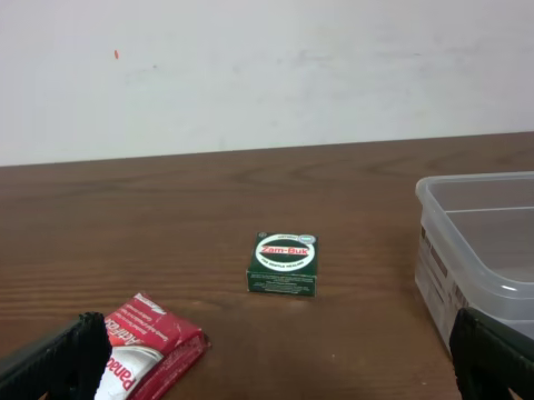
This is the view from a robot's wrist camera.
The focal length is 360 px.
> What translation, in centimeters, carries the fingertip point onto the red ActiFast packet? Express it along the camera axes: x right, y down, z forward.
[-7.5, 6.5, 15.3]
